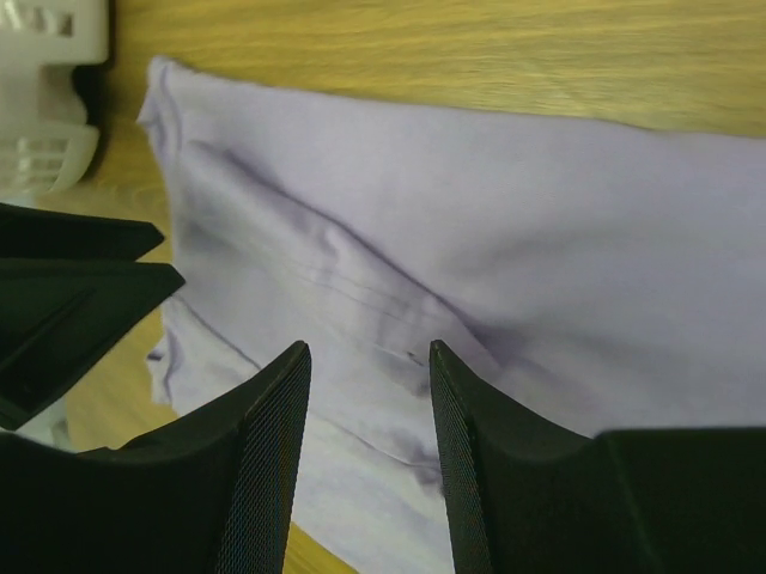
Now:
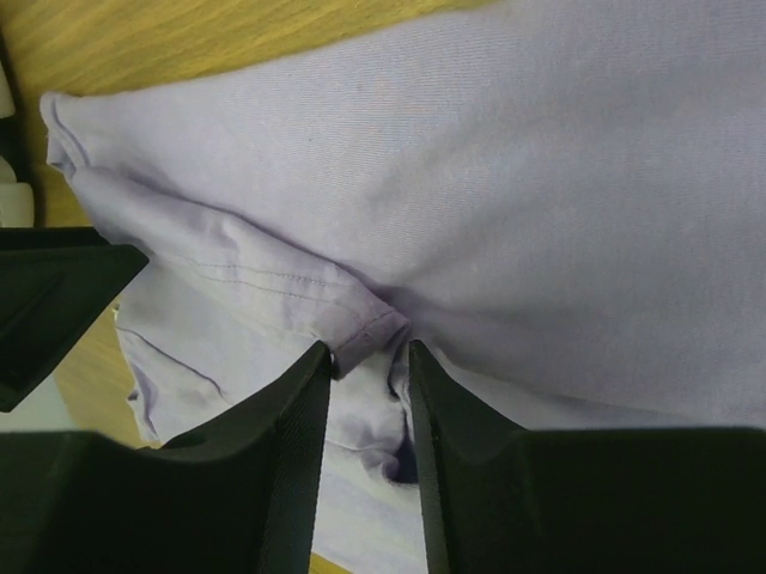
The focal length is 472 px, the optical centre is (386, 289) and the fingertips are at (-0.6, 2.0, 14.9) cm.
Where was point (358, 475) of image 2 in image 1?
[405, 487]
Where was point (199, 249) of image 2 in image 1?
[298, 248]
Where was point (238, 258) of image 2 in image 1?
[336, 267]
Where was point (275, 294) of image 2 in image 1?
[371, 310]
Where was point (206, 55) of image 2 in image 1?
[350, 76]
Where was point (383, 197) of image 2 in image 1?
[506, 254]
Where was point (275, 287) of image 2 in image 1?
[373, 304]
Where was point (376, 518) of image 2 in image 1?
[404, 526]
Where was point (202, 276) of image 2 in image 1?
[292, 273]
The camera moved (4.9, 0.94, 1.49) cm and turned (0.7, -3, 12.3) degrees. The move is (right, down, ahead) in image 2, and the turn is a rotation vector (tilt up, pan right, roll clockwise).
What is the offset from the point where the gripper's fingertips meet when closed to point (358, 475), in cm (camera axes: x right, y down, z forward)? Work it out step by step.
Match in image 1: (405, 487)
Lens distortion: small
Without the rotation = (405, 487) rotated by (-0.7, 3, -12.3) degrees = (473, 484)
Disparity in x = 473 - 358 = 115 px
Pixels from centre = 473 - 386 = 87 px
Depth = (focal length * move right - pixels from centre * move ahead) / disparity = (472 * 4.9 - 87 * 1.49) / 115 = (2312.8 - 129.63) / 115 = 2183.17 / 115 = 19.0 cm
Right of the camera = (x - centre x) * depth / focal length = (358 - 386) * 19.0 / 472 = -1.1 cm
Down from the camera = (y - centre y) * depth / focal length = (475 - 289) * 19.0 / 472 = 7.5 cm
Offset = (right, down, depth) - fingertips = (-1.1, 7.5, 19.0) - (-0.6, 2.0, 14.9) = (-0.5, 5.5, 4.1) cm
Between the fingers? no
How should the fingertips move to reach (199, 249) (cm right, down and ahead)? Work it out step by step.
Match in image 1: (298, 248)
Lens distortion: small
Without the rotation = (298, 248) rotated by (-0.7, 3, -12.3) degrees = (317, 271)
Disparity in x = 317 - 199 = 118 px
Pixels from centre = 317 - 386 = -69 px
Depth = (focal length * move right - pixels from centre * move ahead) / disparity = (472 * 4.9 - (-69) * 1.49) / 118 = (2312.8 - (-102.81)) / 118 = 2415.61 / 118 = 20.5 cm
Right of the camera = (x - centre x) * depth / focal length = (199 - 386) * 20.5 / 472 = -8.1 cm
Down from the camera = (y - centre y) * depth / focal length = (249 - 289) * 20.5 / 472 = -1.7 cm
Offset = (right, down, depth) - fingertips = (-8.1, -1.7, 20.5) - (-0.6, 2.0, 14.9) = (-7.5, -3.7, 5.6) cm
Between the fingers? no
